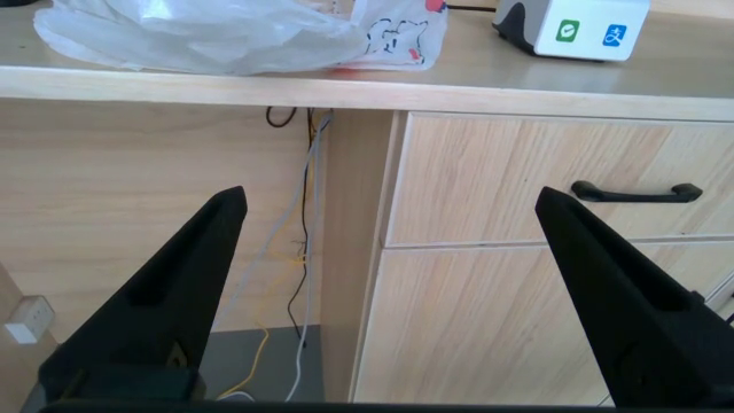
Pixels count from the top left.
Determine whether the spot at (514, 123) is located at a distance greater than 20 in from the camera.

No.

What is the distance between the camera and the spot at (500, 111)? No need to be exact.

11 in.

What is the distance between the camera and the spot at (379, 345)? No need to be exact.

17 in.

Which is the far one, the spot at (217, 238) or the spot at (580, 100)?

The spot at (580, 100).

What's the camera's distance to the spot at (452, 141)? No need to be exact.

11 in.

